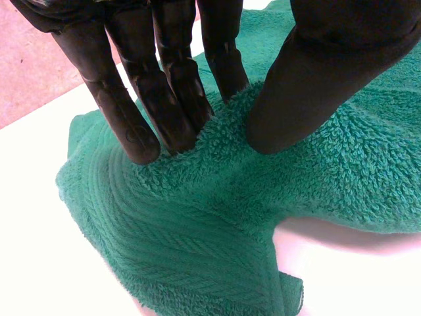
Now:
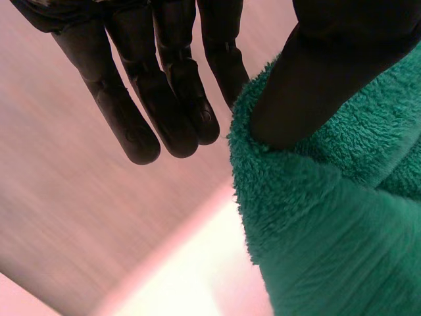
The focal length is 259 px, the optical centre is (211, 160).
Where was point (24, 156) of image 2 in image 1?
out of view
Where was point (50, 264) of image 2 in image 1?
out of view
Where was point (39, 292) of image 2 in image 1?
out of view
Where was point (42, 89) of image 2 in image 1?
out of view
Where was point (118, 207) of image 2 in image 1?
out of view
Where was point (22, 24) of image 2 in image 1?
out of view
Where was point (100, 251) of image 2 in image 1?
out of view
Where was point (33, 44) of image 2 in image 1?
out of view
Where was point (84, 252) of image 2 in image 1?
out of view
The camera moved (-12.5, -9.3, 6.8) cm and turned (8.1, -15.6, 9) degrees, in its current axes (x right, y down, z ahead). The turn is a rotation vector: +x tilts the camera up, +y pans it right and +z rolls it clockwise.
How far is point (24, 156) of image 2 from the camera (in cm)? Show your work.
Same point in image 1: out of view, so can't triangulate
Depth ≈ 50.8 cm
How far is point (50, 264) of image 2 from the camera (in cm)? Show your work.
Same point in image 1: out of view, so can't triangulate
Depth ≈ 56.3 cm
